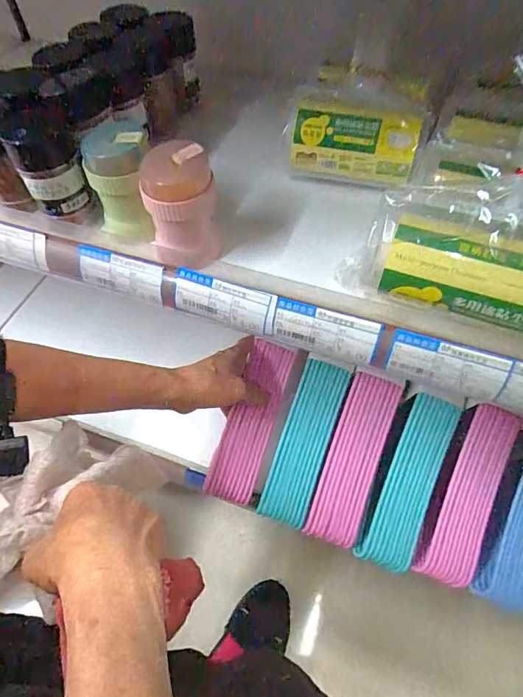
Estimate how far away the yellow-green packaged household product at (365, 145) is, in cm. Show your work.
Edge pixels: (290, 126), (417, 151)
Physical size ~ 11.4 cm
Apparent size = sqrt((417 - 290)**2 + (151 - 126)**2) = 129 px
Focal length ~ 430 px
Depth = focal length * physical size / apparent size = 430 * 11.4 / 129 = 38.0 cm
